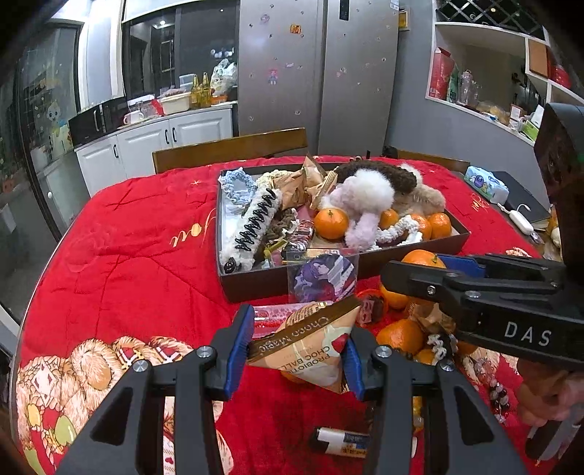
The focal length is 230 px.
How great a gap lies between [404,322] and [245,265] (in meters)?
0.14

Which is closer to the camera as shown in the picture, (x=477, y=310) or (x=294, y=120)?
(x=477, y=310)

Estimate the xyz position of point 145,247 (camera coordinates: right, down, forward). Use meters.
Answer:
(-0.188, -0.005, 0.242)

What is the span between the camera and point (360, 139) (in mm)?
1198

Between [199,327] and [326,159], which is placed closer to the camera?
[199,327]

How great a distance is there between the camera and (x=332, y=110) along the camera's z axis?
1045mm

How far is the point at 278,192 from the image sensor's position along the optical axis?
0.848 feet

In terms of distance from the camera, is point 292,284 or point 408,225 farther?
point 408,225

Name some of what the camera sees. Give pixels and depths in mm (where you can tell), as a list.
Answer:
- dark tray (256, 283): 187 mm
- wooden chair (230, 148): 627 mm
- tissue pack (487, 183)
- clear card sleeve (323, 278)
- beige Choco Magic snack packet (310, 345): 86 mm
- small lighter (341, 442)

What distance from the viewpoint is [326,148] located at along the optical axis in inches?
47.22

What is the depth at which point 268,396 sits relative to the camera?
13.7cm

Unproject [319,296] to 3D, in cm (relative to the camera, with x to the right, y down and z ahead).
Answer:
(2.3, 3.8, 18.8)

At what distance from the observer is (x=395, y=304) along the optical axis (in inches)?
7.44

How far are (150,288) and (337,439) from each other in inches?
8.62

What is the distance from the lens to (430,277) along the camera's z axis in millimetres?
102

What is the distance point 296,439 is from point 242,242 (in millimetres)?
167

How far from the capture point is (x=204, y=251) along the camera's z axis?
0.24m

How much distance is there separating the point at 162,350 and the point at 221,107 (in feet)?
5.07
